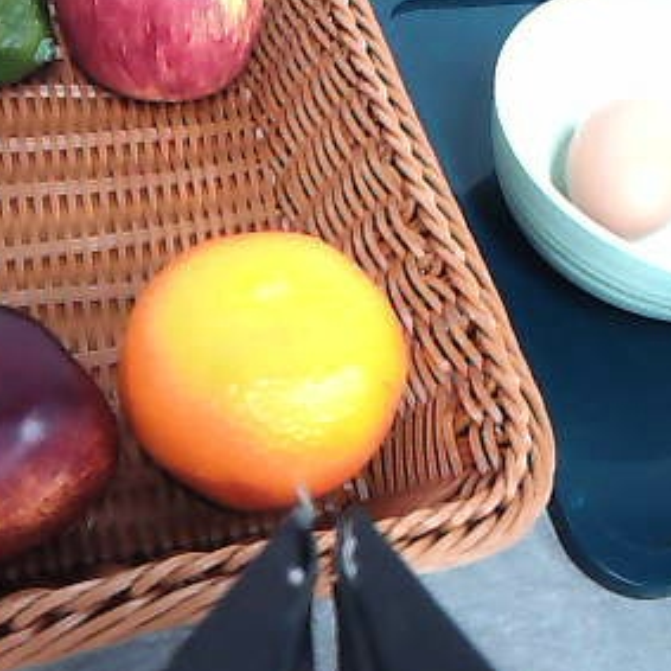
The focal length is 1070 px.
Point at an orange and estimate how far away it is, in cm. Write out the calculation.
Pixel: (266, 347)
Opposite edges: (163, 270), (361, 468)
Apparent size = √((361 - 163)² + (468 - 270)²) = 280 px
Real size ≈ 7.3 cm
Depth = focal length · real size / apparent size = 1070 · 7.3 / 280 = 27.9 cm
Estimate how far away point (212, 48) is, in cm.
35.6
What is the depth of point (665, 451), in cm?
35.0
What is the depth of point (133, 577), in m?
0.235
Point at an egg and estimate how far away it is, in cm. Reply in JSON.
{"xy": [629, 160], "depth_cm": 38.5}
